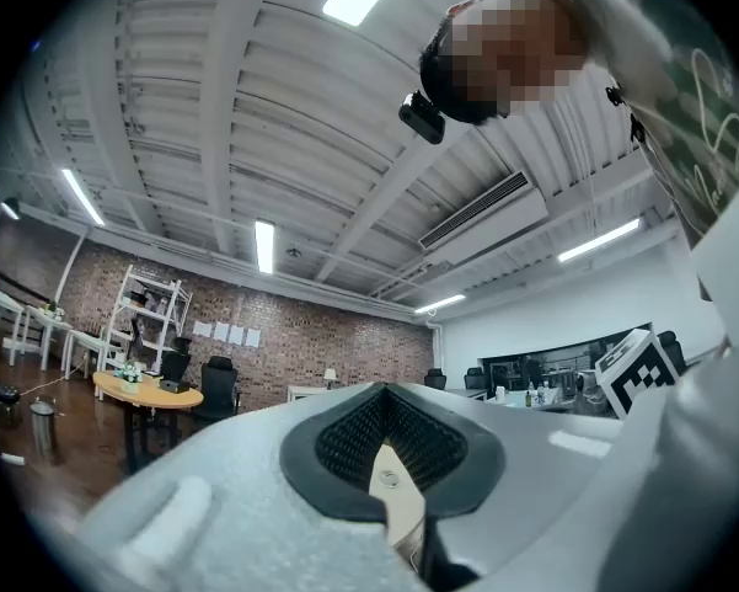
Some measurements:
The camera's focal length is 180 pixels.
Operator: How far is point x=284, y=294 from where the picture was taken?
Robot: 11 feet from the camera.
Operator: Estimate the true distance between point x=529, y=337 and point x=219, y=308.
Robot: The distance is about 19 feet.
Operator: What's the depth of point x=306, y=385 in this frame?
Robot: It's roughly 10 feet from the lens.
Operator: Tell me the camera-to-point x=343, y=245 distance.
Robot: 8 feet or so.
